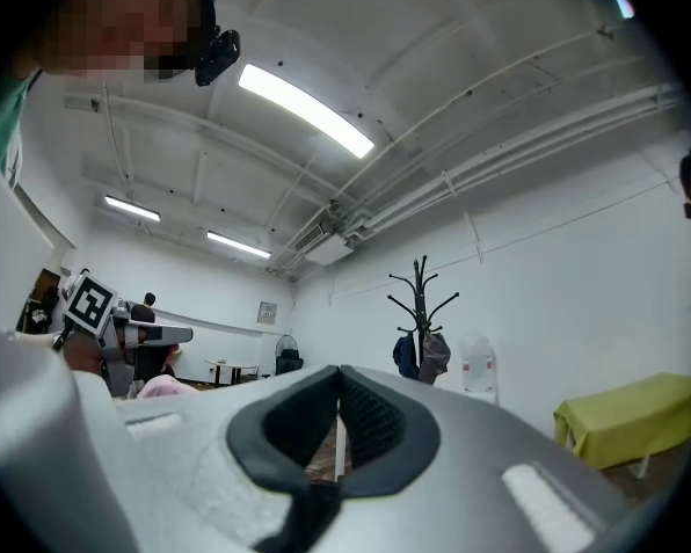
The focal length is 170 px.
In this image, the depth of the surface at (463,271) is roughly 1.73 m.
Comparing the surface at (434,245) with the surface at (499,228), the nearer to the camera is the surface at (499,228).
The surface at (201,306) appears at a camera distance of 3.40 m.
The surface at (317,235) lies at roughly 2.78 m from the camera.
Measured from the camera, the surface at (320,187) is 2.65 m away.
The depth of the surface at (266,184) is 2.52 m.
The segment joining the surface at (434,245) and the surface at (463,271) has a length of 0.54 m.
